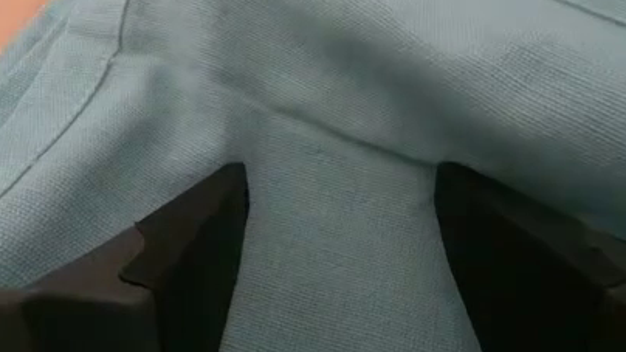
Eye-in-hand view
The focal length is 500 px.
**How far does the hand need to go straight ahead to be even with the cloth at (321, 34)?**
0.7 in.

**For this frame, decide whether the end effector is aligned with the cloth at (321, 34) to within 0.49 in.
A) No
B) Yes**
A

